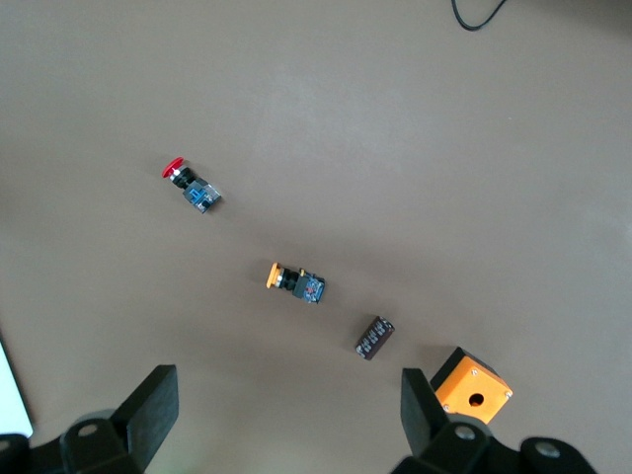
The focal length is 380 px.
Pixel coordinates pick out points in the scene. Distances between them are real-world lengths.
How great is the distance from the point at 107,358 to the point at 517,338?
2.127ft

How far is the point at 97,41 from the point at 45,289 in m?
0.378

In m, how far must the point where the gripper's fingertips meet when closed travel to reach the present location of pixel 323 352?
0.449

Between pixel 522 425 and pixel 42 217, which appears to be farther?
pixel 522 425

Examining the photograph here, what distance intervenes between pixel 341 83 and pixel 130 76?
294mm

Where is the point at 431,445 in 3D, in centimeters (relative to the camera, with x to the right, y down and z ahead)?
(3.0, 5.6, 10.2)

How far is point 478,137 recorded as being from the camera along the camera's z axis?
0.534 meters

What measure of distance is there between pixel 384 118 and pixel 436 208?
148mm

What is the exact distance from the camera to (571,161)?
21.12 inches

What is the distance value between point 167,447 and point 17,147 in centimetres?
52.5

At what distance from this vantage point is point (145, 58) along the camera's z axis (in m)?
0.526

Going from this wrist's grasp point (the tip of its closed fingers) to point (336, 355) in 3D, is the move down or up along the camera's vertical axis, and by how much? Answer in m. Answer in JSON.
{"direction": "down", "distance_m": 0.122}

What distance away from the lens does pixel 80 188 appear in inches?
22.07

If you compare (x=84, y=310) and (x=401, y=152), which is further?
(x=84, y=310)

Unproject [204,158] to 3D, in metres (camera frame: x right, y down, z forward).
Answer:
(-0.163, -0.115, 0.548)

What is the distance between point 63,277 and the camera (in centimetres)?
58.6

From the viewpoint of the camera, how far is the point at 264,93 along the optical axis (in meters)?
0.530

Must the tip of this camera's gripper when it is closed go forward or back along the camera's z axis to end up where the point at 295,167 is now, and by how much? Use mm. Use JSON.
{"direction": "forward", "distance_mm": 383}

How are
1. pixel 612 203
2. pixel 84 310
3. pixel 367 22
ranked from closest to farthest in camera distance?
pixel 367 22, pixel 612 203, pixel 84 310

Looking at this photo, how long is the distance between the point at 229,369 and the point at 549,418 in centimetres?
51.8

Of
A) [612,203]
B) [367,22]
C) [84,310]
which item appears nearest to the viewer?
[367,22]

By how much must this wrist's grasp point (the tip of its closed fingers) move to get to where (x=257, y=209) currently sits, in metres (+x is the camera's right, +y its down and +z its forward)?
(-0.078, -0.102, 0.395)

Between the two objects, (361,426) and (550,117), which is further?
(361,426)

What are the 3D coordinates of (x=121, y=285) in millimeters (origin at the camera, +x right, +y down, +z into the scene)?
(-303, 73, 586)

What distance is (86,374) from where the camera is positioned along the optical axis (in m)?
0.615

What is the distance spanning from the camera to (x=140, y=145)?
547 mm

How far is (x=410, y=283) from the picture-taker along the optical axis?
1.881 ft
